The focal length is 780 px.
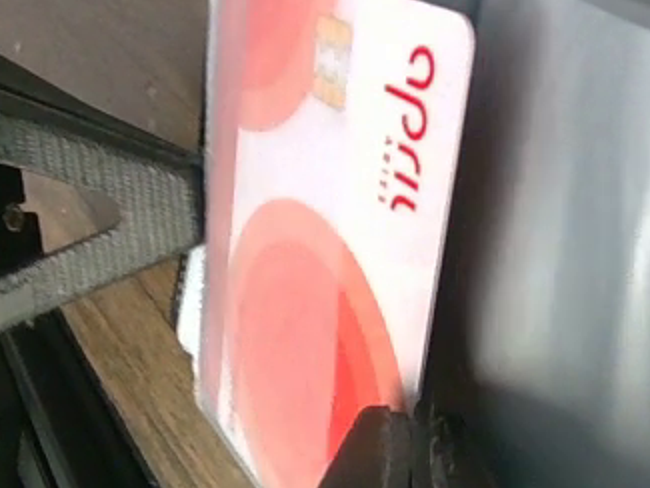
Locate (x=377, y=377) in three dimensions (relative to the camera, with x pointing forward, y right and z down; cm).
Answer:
(10.5, 0.7, 1.7)

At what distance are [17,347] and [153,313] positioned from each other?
0.407 ft

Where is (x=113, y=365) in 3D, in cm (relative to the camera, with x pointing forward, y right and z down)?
(23.4, -6.0, 3.4)

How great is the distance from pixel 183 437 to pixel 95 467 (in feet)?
0.27

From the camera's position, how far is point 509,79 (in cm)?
9.6

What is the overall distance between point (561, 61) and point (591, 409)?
4.0 cm

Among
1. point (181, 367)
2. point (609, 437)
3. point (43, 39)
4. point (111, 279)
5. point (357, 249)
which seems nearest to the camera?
point (609, 437)

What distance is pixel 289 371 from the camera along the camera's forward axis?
0.12 metres

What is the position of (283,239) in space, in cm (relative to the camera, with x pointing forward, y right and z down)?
(12.3, -0.6, -0.1)

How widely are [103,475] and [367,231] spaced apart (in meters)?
0.18

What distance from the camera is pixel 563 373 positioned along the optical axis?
91 mm

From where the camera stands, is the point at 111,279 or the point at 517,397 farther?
the point at 111,279

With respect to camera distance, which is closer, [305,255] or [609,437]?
[609,437]

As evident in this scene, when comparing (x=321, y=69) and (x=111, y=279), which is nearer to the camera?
(x=321, y=69)

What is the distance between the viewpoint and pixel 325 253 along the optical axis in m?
0.11

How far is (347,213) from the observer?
4.22 inches

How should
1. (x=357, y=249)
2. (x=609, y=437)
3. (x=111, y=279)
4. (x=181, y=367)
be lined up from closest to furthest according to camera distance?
(x=609, y=437) < (x=357, y=249) < (x=111, y=279) < (x=181, y=367)

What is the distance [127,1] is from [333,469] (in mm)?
173

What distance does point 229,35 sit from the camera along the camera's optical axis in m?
0.13

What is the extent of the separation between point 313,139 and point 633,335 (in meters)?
0.05

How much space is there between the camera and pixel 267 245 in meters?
0.13

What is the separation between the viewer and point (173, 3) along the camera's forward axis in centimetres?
19.1

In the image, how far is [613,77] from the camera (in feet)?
0.27
